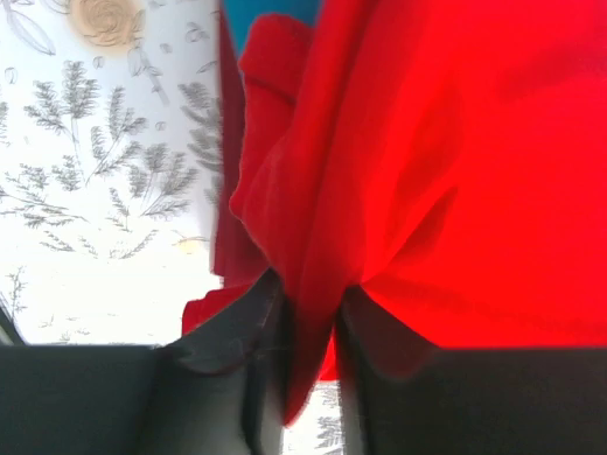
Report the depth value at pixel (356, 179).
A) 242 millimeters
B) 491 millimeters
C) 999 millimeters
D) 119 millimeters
D
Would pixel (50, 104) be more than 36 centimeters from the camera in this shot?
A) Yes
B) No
B
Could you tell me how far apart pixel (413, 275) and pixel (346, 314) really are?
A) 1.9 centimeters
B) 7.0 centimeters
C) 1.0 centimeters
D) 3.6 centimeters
B
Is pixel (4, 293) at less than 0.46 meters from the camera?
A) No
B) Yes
B
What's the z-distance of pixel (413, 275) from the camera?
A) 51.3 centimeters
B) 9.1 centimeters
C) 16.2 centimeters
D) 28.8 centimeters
C
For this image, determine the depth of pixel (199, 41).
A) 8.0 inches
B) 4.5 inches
A
